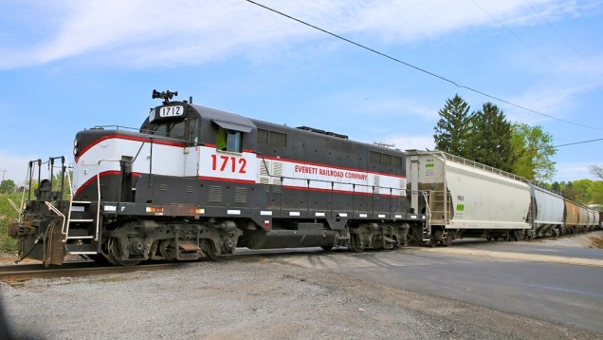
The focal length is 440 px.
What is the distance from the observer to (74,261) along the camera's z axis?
10981 millimetres

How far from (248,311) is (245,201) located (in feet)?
18.6

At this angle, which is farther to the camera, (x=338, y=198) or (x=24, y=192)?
(x=338, y=198)

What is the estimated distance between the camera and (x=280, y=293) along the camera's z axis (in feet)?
24.5

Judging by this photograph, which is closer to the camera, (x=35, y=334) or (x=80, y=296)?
(x=35, y=334)

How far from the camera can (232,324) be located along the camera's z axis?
5.48 meters

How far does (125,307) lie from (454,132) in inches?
2392

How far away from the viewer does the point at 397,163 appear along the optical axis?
18.3 m

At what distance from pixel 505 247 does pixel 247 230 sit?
48.9 ft

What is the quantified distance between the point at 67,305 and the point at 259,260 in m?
6.27

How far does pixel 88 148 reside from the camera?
32.8 ft

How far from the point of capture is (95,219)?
8.99 metres

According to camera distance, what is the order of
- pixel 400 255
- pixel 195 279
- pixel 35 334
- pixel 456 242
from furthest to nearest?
pixel 456 242, pixel 400 255, pixel 195 279, pixel 35 334

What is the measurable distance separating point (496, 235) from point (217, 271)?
22385 millimetres

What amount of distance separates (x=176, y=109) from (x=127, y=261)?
3.82 m

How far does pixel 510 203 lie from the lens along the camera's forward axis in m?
26.2

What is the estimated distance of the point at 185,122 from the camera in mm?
10991

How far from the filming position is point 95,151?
9900mm

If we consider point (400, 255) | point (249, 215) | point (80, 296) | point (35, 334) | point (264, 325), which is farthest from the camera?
point (400, 255)

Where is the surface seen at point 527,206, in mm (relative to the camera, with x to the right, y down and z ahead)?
(14797, 2390, 28938)

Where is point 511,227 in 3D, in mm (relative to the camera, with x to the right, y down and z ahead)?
(12541, 3427, 26411)

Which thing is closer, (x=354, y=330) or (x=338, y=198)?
(x=354, y=330)

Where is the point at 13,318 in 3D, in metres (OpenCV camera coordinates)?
(-3.49, 1.80, 5.37)
